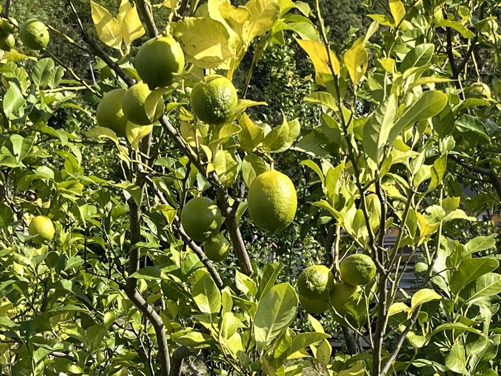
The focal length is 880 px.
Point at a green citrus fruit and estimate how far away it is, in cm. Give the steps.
Location: (272, 201)
Endpoints: (272, 170), (272, 231)
Apparent size = 231 - 170 = 61 px
Real size: about 7.6 cm
Distance = focal length * real size / apparent size = 880 * 7.6 / 61 = 109.6 cm
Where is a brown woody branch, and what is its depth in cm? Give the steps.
Location: (400, 341)
Endpoints: (382, 375), (420, 304)
Apparent size = sqrt((420 - 382)^2 + (375 - 304)^2) = 81 px
Real size: about 10.2 cm
Distance = focal length * real size / apparent size = 880 * 10.2 / 81 = 110.8 cm
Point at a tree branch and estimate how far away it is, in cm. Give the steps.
Location: (188, 239)
Endpoints: (146, 178), (222, 288)
Apparent size = sqrt((222 - 146)^2 + (288 - 178)^2) = 134 px
Real size: about 19.8 cm
Distance = focal length * real size / apparent size = 880 * 19.8 / 134 = 130.0 cm
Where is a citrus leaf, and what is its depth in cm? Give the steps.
Location: (274, 314)
Endpoints: (258, 349), (288, 284)
Apparent size = sqrt((288 - 258)^2 + (349 - 284)^2) = 72 px
Real size: about 8.5 cm
Distance = focal length * real size / apparent size = 880 * 8.5 / 72 = 103.9 cm
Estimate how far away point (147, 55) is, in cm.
104.5
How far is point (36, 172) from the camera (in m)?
1.704
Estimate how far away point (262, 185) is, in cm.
108.7
